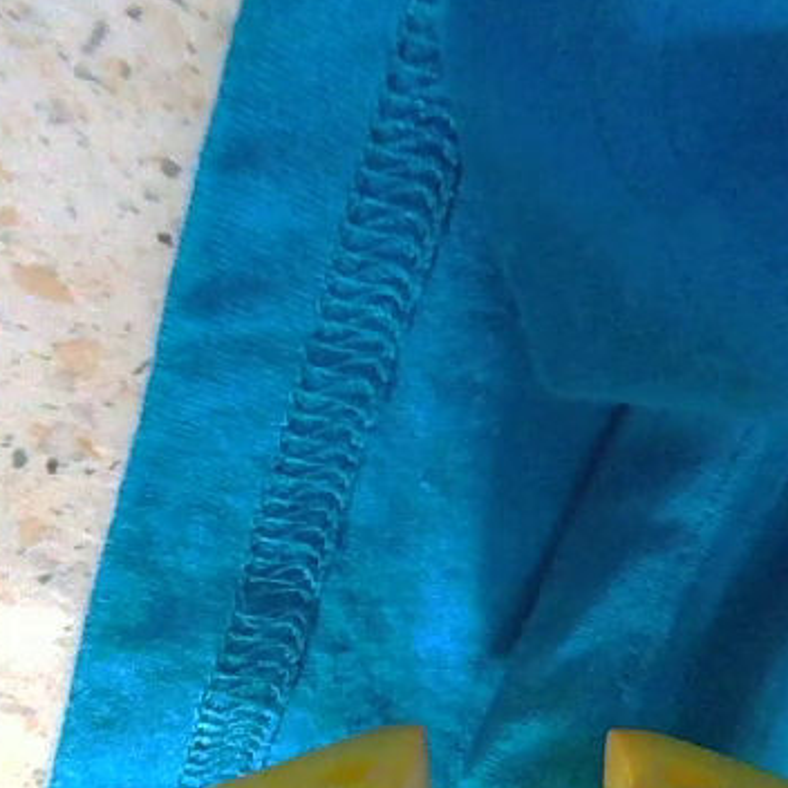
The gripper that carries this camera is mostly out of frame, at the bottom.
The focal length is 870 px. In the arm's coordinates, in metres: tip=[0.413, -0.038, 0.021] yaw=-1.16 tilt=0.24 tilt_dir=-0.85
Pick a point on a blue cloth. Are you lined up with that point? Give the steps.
Blue cloth: pixel (690, 332)
Going straight down, the gripper lands at: (507, 750)
Offset right in the image ≈ 0.015 m
Offset up in the image ≈ 0.048 m
Image right, in the arm's axes = (cos(yaw), sin(yaw)) = (cos(-1.16), sin(-1.16)) = (0.399, -0.917)
Image up, in the arm's axes = (-sin(yaw), cos(yaw)) = (0.917, 0.399)
Move = offset right · image right + offset up · image up = 0.015 · (0.399, -0.917) + 0.048 · (0.917, 0.399) = (0.050, 0.005) m
New position = tip + move = (0.413, -0.038) + (0.050, 0.005) = (0.463, -0.033) m
Distance to move = √(0.050² + 0.005²) = 0.050 m
Lined up (within 0.02 m)? 0.050 ≥ 0.02, so no
